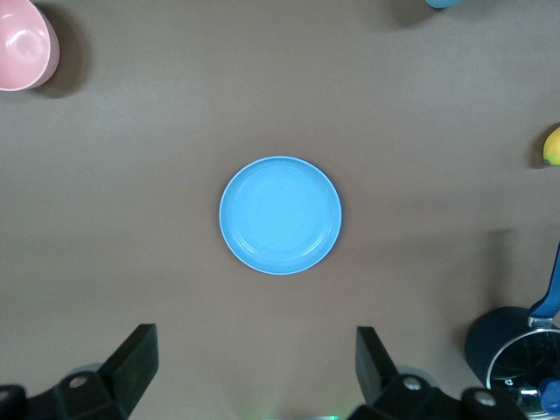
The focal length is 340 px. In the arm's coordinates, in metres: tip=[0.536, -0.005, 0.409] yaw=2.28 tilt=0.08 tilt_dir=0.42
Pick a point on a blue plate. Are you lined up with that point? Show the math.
Blue plate: pixel (281, 215)
Going straight down, the gripper lands at: (278, 199)
Error right in the image ≈ 0.004 m
Error up in the image ≈ -0.027 m
Image right, in the arm's axes = (cos(yaw), sin(yaw)) = (cos(2.28), sin(2.28)) = (-0.651, 0.759)
Image up, in the arm's axes = (-sin(yaw), cos(yaw)) = (-0.759, -0.651)
Move = error right × image right + error up × image up = 0.004 × (-0.651, 0.759) + (-0.027) × (-0.759, -0.651) = (0.018, 0.021) m
New position = tip + move = (0.536, -0.005) + (0.018, 0.021) = (0.554, 0.016) m
Distance to move = √(0.018² + 0.021²) = 0.028 m
Lined up (within 0.02 m)? 0.028 ≥ 0.02, so no
